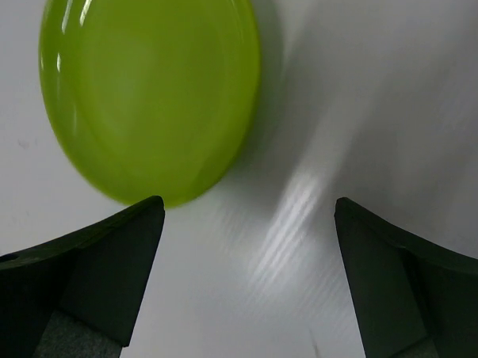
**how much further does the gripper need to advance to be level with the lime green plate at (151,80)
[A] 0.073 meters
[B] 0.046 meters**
[A] 0.073 meters

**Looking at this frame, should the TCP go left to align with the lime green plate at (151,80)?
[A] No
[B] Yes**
[B] Yes

